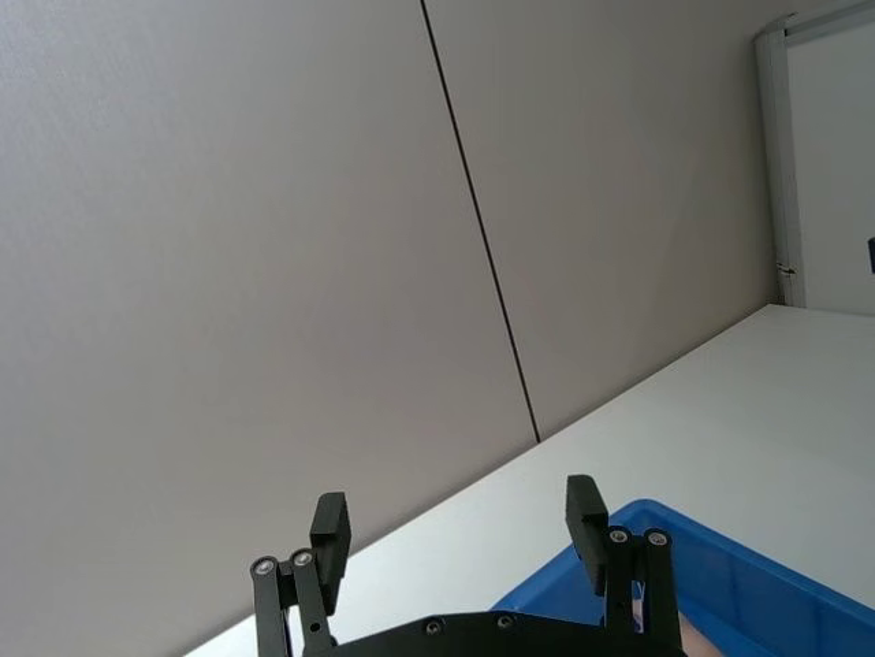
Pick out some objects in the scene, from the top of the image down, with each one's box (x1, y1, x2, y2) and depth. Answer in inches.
whiteboard with gray frame: [755, 0, 875, 315]; 24.0 in
blue plastic bin: [495, 500, 875, 657]; 12.8 in

